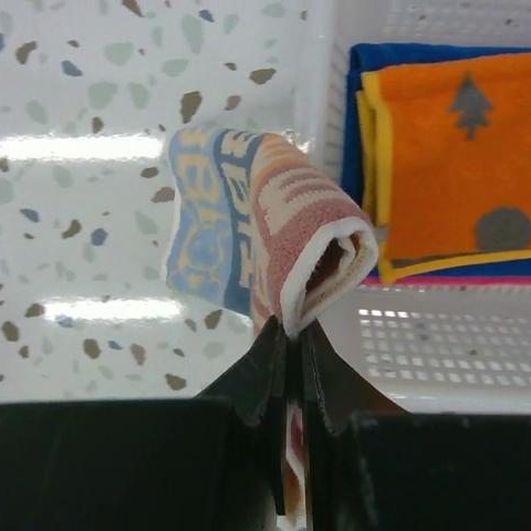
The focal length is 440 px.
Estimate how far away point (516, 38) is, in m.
0.304
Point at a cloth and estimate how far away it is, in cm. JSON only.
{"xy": [367, 58], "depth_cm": 26.3}
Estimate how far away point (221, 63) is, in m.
0.319
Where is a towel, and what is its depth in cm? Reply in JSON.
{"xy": [505, 165], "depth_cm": 27.7}
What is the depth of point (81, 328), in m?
0.370
